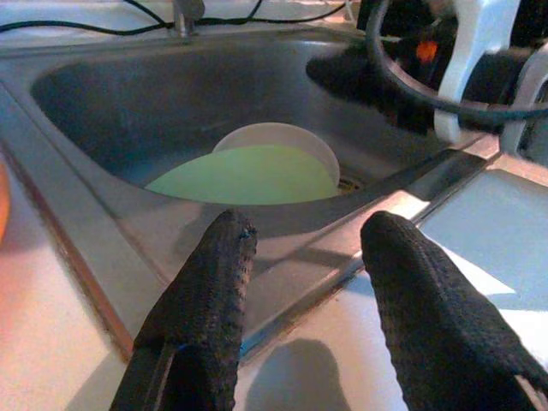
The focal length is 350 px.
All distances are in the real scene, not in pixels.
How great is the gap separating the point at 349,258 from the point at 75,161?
6.37 inches

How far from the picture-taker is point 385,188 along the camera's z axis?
18.2 cm

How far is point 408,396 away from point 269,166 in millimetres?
356

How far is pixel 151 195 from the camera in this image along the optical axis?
171mm

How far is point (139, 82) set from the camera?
0.43 metres

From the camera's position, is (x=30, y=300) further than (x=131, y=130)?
No

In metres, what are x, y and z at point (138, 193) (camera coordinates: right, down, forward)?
(-0.069, -0.009, 0.171)

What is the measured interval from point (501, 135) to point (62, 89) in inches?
15.18

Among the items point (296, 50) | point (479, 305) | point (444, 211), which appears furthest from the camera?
point (296, 50)

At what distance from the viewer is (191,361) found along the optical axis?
0.197 ft

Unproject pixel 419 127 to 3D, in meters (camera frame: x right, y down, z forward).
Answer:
(0.091, -0.053, 0.215)

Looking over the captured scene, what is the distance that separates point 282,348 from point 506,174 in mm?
201

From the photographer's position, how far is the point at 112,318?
113 millimetres

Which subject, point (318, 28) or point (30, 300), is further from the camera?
point (318, 28)

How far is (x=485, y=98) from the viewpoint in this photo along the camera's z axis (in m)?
0.17

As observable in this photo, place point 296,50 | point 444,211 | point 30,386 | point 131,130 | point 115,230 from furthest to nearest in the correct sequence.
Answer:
point 296,50
point 131,130
point 444,211
point 115,230
point 30,386

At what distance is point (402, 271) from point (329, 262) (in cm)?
5.3

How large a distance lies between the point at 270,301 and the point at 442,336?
60 mm

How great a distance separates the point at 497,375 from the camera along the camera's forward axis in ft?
0.17

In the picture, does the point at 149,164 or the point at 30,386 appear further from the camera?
the point at 149,164

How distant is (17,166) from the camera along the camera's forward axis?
18.5cm

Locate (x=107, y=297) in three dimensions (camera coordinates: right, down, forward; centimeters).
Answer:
(-5.8, 2.9, 11.8)

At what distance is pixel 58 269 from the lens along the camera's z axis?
0.431ft
